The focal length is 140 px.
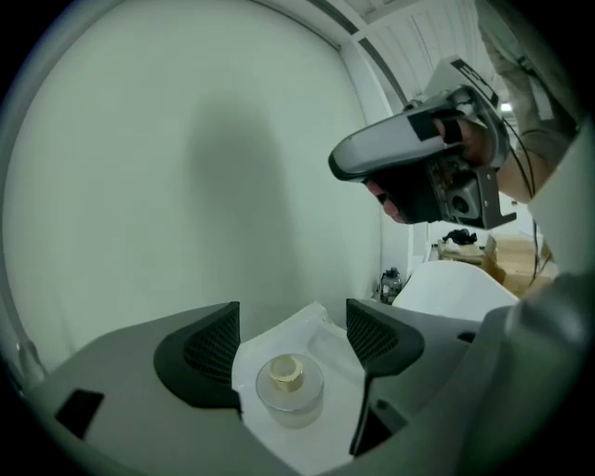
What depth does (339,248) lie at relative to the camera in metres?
0.539

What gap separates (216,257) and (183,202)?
0.418 ft

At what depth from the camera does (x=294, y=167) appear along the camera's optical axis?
38.2 centimetres

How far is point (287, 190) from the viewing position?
370mm

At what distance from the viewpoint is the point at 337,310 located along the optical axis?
564 mm

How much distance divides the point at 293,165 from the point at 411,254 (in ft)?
3.156

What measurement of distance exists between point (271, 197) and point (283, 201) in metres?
0.034

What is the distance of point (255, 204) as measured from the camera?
0.313 meters

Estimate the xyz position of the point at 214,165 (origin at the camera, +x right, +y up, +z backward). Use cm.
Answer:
(-17.5, 15.0, -25.2)

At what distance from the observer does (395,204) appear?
4.12 inches

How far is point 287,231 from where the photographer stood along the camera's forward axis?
375 millimetres

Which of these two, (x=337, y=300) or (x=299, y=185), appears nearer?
(x=299, y=185)

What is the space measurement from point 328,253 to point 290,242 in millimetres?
178

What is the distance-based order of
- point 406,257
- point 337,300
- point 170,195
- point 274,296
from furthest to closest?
point 406,257
point 337,300
point 274,296
point 170,195

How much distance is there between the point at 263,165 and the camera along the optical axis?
0.322m

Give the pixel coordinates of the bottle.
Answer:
(288, 386)

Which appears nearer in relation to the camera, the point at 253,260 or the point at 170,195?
the point at 170,195

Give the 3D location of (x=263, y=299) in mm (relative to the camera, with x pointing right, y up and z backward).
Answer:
(-85, -160, -332)
